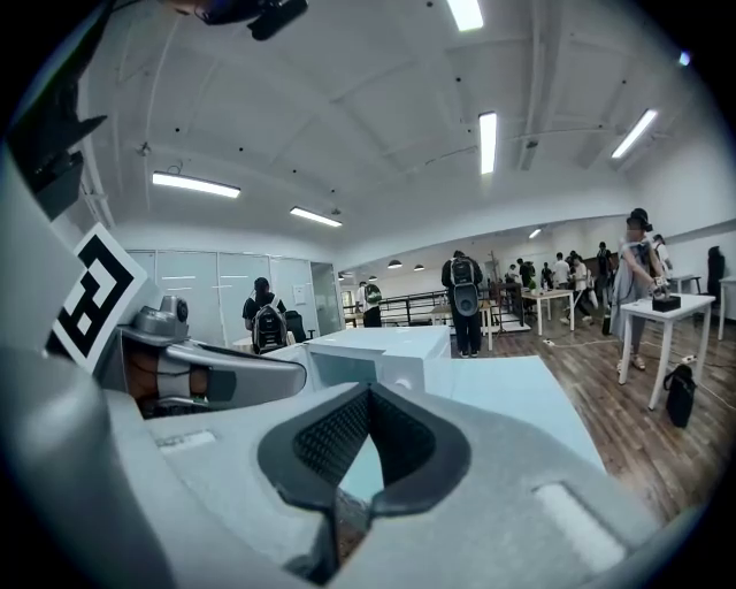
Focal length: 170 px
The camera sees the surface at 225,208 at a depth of 2.63 meters.
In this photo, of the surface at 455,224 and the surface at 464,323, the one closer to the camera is the surface at 464,323.
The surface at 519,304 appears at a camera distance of 3.22 meters.
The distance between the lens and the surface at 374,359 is 0.41 meters.
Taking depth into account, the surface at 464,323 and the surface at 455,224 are 2.26 meters apart.
